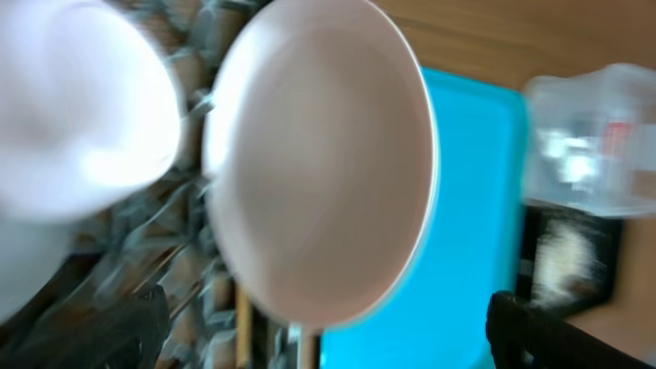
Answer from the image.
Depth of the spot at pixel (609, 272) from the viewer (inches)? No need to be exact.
It's roughly 24 in from the lens.
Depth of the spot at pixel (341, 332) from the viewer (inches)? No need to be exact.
It's roughly 15 in from the lens.
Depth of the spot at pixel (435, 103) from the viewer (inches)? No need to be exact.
It's roughly 15 in from the lens.
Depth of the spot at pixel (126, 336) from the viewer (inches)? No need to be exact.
It's roughly 3 in from the lens.
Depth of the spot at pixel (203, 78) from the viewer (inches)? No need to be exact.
It's roughly 11 in from the lens.
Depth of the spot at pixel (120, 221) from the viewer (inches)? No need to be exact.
It's roughly 10 in from the lens.
